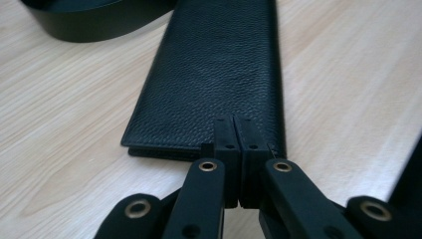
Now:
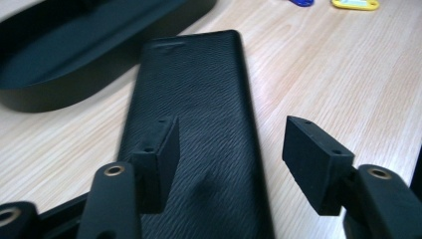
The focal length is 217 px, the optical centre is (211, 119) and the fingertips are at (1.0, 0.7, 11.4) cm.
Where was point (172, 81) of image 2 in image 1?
[207, 17]
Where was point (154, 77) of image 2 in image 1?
[190, 13]
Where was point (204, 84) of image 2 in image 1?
[236, 21]
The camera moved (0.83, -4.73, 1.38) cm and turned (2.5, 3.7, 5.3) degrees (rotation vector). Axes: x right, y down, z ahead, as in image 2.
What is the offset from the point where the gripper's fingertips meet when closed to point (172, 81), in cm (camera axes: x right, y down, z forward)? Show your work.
Match in image 1: (207, 17)
Lens distortion: small
With the camera's turn undone = (207, 17) rotated by (-2.5, -3.7, -5.3) degrees = (184, 29)
Shift in y = 29 - 81 = -52 px
Pixels from centre = 29 - 119 = -90 px
Depth = (focal length · move down - pixels from centre · move ahead) / shift = (217 · (-4.73) - (-90) · 1.38) / (-52) = (-1026.41 - (-124.2)) / (-52) = -902.21 / (-52) = 17.4 cm
Right of the camera = (x - centre x) · depth / focal length = (172 - 211) · 17.4 / 217 = -3.1 cm
Down from the camera = (y - centre y) · depth / focal length = (81 - 119) · 17.4 / 217 = -3.0 cm
From the fingertips = (right, down, depth) - fingertips = (-3.1, -3.0, 17.4) - (1.0, 0.7, 11.4) = (-4.1, -3.7, 6.0) cm
Would closing now pinch that exact spot? no
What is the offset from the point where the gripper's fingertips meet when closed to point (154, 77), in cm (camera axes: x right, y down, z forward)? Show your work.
Match in image 1: (190, 13)
Lens distortion: small
With the camera's turn undone = (190, 13) rotated by (-2.5, -3.7, -5.3) degrees = (167, 27)
Shift in y = 27 - 77 = -50 px
Pixels from centre = 27 - 119 = -92 px
Depth = (focal length · move down - pixels from centre · move ahead) / shift = (217 · (-4.73) - (-92) · 1.38) / (-50) = (-1026.41 - (-126.96)) / (-50) = -899.45 / (-50) = 18.0 cm
Right of the camera = (x - centre x) · depth / focal length = (154 - 211) · 18.0 / 217 = -4.7 cm
Down from the camera = (y - centre y) · depth / focal length = (77 - 119) · 18.0 / 217 = -3.5 cm
From the fingertips = (right, down, depth) - fingertips = (-4.7, -3.5, 18.0) - (1.0, 0.7, 11.4) = (-5.7, -4.2, 6.6) cm
Would closing now pinch that exact spot? no
